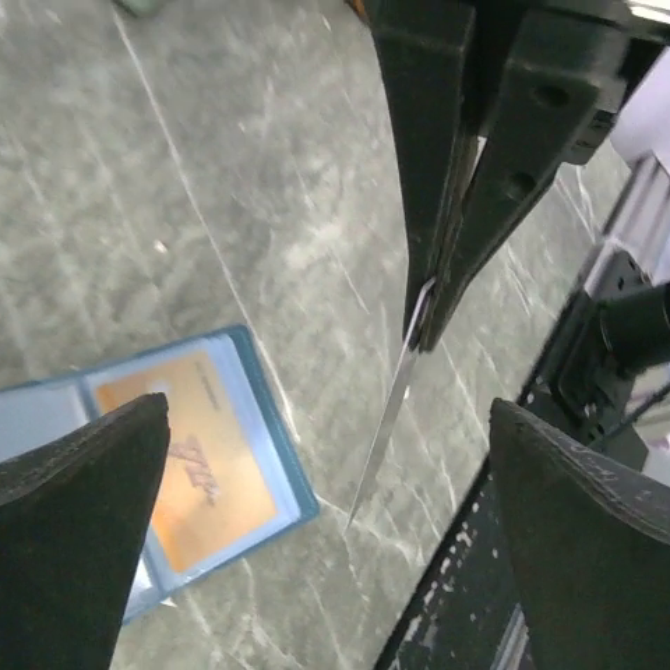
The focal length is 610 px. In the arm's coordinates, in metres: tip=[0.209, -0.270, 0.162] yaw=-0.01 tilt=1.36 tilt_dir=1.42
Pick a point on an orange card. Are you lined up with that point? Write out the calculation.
Orange card: at (215, 503)
Where the gripper would land if it went straight down: (148, 494)
Gap right in the picture: about 0.026 m
Gap up in the picture: about -0.003 m
Picture right, in the arm's axes = (cos(yaw), sin(yaw)) = (cos(-0.01), sin(-0.01)) = (1.000, -0.010)
Picture up, in the arm's axes = (-sin(yaw), cos(yaw)) = (0.010, 1.000)
Move = gap right * picture right + gap up * picture up = 0.026 * (1.000, -0.010) + (-0.003) * (0.010, 1.000) = (0.026, -0.003) m
Goal = tip + move = (0.209, -0.270) + (0.026, -0.003) = (0.235, -0.273) m
Length of the move = sqrt(0.026^2 + (-0.003)^2) = 0.026 m
Lined up (within 0.02 m)? 0.026 >= 0.02, so no
